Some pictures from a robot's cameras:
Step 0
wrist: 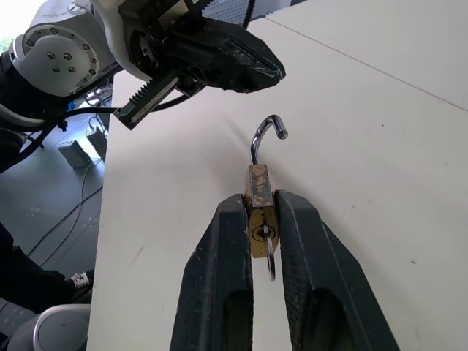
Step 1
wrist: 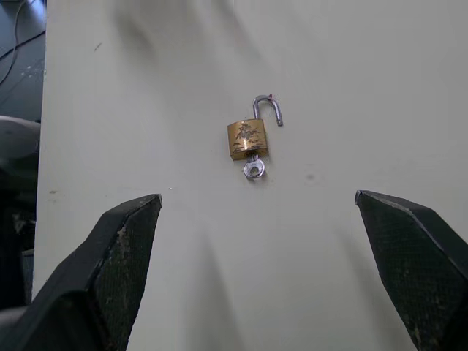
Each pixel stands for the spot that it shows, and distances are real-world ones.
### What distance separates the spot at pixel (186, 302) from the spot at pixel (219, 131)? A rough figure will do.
About 11 centimetres.

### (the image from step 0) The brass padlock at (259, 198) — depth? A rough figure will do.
About 9 centimetres.

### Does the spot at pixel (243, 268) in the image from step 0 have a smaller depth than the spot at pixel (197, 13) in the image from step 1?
Yes.

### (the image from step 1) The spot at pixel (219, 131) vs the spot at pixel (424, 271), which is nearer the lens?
The spot at pixel (424, 271).

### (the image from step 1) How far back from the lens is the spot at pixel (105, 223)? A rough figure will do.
About 7 centimetres.

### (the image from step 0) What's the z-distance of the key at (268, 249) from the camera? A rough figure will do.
About 9 centimetres.

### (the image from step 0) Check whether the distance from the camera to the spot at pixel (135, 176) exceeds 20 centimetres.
Yes.

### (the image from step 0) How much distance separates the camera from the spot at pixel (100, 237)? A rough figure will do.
About 29 centimetres.

